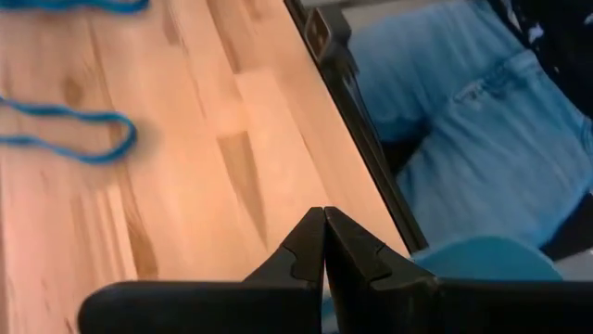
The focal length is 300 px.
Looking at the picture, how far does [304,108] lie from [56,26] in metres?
0.28

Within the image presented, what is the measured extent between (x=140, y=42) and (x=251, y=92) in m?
0.14

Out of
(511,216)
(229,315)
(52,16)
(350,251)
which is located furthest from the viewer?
(511,216)

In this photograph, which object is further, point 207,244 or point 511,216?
point 511,216

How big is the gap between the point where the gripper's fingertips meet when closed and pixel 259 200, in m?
0.17

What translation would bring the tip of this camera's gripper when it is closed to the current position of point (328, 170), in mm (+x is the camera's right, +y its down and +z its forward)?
(20, -19, 190)

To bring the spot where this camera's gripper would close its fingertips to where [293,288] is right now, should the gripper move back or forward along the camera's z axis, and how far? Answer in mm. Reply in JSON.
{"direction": "back", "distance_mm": 75}

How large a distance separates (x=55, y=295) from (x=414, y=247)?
30.2cm

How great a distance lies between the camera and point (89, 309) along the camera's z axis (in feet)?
0.12

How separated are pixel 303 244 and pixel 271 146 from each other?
0.759ft

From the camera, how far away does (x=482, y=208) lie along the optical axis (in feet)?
1.36

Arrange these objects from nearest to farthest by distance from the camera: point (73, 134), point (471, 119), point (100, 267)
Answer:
point (100, 267), point (73, 134), point (471, 119)

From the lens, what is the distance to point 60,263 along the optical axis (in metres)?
0.23

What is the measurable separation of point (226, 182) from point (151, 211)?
6.9 cm

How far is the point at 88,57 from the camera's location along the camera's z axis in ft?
1.01

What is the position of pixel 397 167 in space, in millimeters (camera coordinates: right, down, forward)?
(166, -4, 505)

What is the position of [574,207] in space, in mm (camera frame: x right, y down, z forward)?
(417, 57, 448)

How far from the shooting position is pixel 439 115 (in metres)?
0.49

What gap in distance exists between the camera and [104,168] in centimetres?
26.8

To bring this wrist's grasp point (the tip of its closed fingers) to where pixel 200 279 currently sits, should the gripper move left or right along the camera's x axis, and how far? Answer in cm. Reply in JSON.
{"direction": "left", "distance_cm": 9.0}

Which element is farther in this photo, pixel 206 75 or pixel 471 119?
pixel 471 119

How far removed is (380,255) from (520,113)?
19.32 inches

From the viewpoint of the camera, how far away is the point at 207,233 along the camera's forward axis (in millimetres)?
260

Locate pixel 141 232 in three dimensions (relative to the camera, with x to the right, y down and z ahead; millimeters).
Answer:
(-133, 53, 252)

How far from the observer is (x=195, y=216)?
0.866ft

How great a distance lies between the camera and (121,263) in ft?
0.79

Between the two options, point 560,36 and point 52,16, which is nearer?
point 52,16
